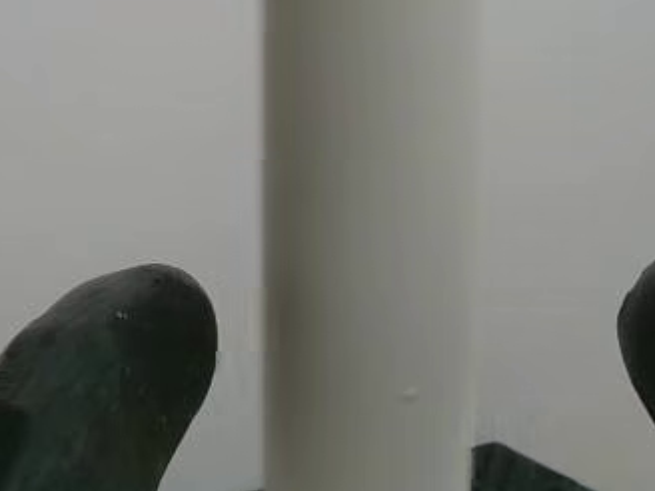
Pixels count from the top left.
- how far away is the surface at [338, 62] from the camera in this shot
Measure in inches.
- About 3.2 inches.
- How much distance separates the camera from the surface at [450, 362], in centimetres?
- Roughly 8.6 centimetres from the viewpoint.
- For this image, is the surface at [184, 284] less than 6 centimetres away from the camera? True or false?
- False.
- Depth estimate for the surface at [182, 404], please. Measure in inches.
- Roughly 3.7 inches.
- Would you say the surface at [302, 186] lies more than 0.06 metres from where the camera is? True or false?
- True.
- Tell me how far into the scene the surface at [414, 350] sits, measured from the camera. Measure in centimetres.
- Roughly 8.5 centimetres from the viewpoint.
